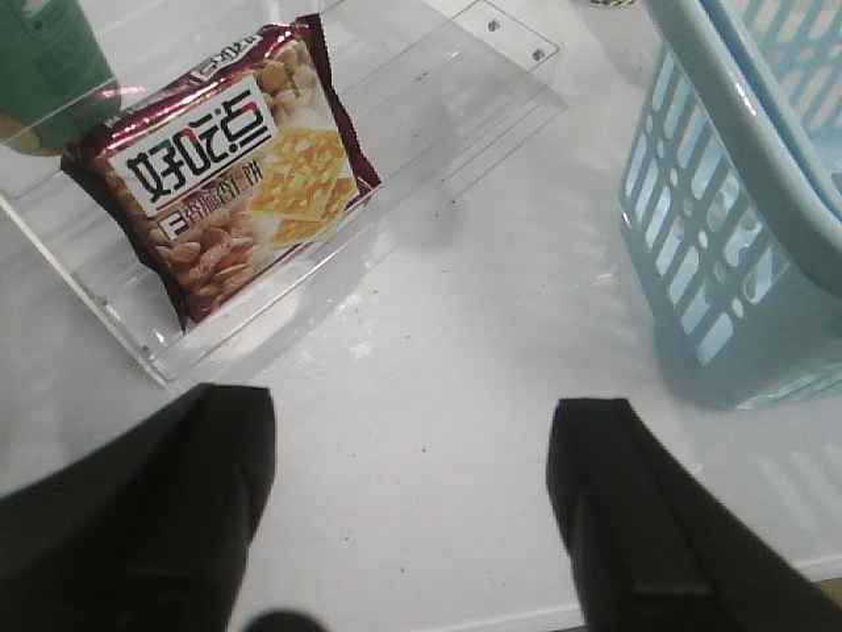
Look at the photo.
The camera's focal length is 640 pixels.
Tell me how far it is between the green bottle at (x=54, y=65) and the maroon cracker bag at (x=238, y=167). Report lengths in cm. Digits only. 9.0
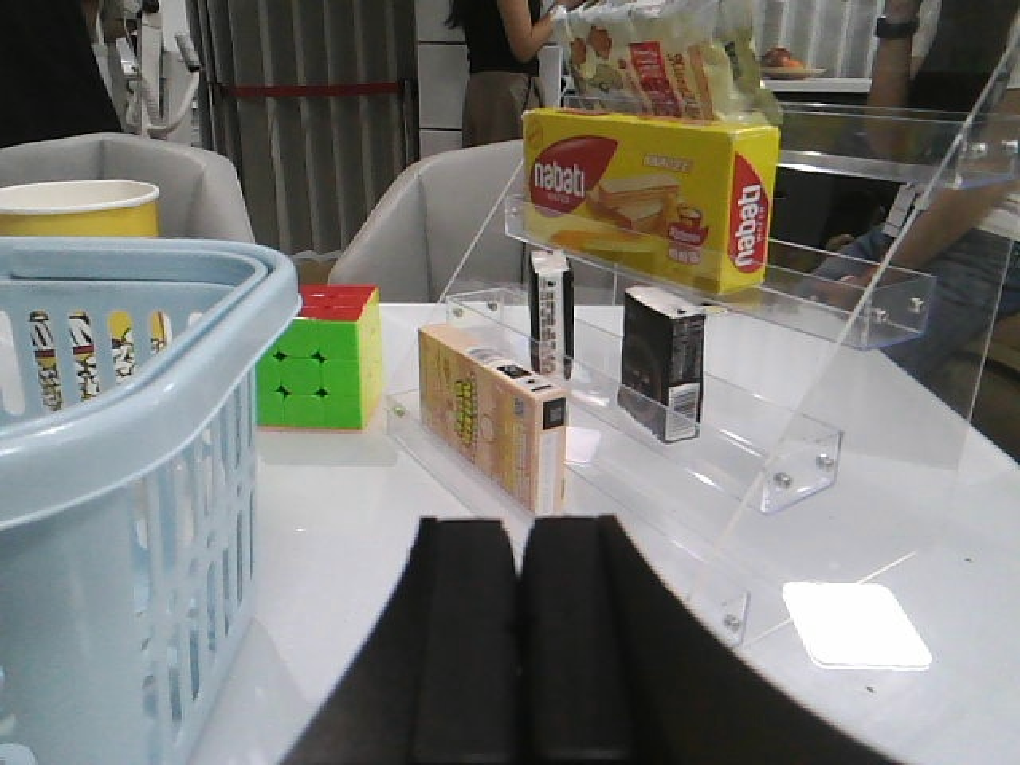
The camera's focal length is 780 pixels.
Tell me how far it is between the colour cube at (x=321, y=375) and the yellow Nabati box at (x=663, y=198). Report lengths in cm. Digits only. 28.1
